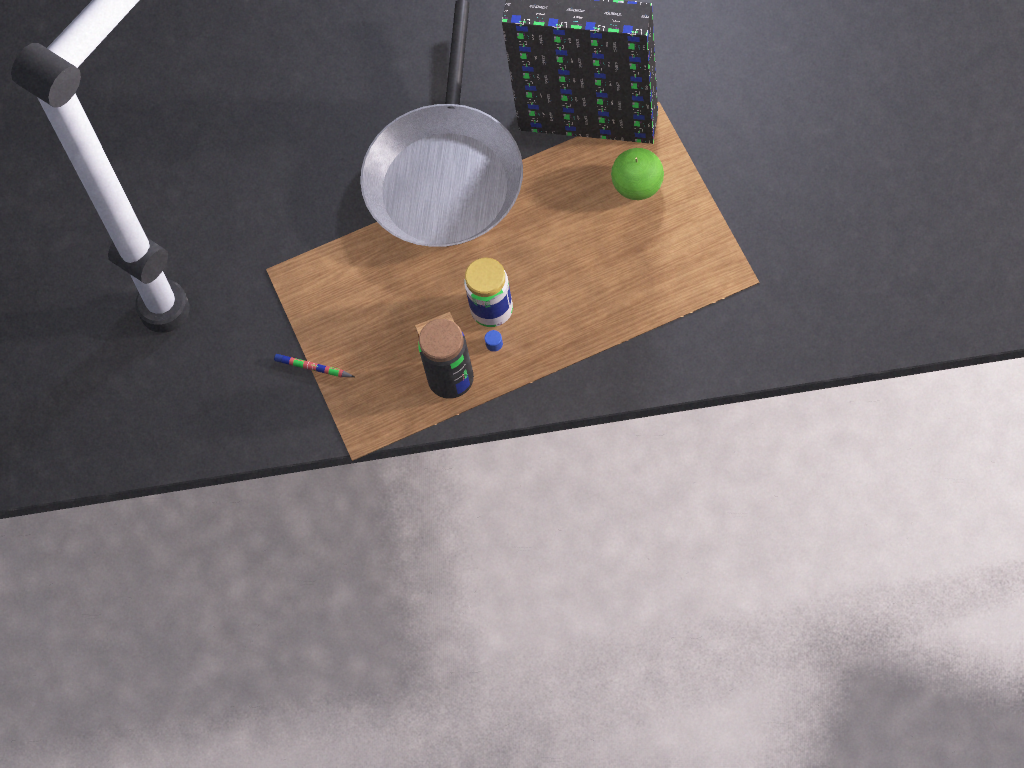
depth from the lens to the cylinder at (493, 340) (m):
3.40
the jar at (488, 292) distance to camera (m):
3.33
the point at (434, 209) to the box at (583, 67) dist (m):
0.32
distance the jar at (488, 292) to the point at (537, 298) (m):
0.13
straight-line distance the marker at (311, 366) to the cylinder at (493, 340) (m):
0.26
